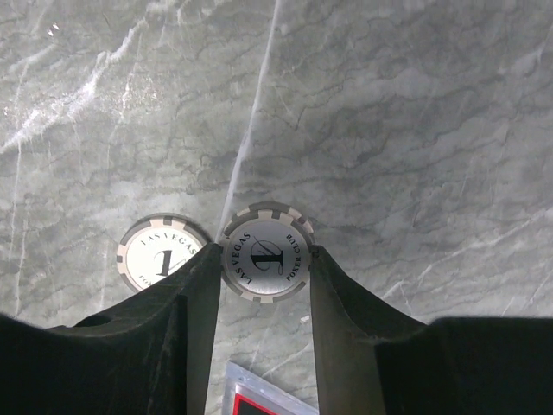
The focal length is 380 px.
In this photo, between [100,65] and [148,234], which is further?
[148,234]

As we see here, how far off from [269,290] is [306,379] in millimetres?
67

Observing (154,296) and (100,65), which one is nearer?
(154,296)

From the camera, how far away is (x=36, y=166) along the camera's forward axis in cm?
14.2

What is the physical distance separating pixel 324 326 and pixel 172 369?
0.034m

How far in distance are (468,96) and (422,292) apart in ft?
0.283

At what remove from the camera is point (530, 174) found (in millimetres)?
153

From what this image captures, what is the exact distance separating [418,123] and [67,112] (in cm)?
13.1

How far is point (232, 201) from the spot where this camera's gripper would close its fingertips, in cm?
2.4

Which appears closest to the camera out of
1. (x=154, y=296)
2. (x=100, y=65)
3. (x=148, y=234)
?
(x=154, y=296)

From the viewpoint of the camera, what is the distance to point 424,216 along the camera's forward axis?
15.7 cm

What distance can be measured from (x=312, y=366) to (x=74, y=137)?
145 millimetres

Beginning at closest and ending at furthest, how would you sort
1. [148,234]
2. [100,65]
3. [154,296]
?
1. [154,296]
2. [100,65]
3. [148,234]

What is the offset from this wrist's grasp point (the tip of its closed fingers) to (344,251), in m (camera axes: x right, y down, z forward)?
(0.033, 0.001, 0.011)

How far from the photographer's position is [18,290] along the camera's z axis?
6.28 inches

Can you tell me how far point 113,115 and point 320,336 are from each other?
0.106 m

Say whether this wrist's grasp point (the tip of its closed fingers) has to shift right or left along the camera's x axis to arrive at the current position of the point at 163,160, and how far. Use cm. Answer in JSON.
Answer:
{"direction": "left", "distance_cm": 3.9}

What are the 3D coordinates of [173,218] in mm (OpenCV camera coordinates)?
(-41, 4, 150)

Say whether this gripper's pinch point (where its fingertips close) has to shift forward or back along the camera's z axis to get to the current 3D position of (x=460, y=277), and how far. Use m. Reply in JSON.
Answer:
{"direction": "forward", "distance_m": 0.019}

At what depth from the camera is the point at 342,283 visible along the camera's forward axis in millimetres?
101

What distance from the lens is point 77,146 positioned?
0.140 m

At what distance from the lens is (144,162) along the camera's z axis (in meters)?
0.143

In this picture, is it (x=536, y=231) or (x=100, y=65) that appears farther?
(x=536, y=231)

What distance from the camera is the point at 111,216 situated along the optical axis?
0.150m

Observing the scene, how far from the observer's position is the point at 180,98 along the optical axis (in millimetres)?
136

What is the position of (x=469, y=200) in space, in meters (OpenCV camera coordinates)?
(0.081, -0.003, 0.155)

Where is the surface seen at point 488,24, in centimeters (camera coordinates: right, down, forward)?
(7.6, -6.6, 13.2)
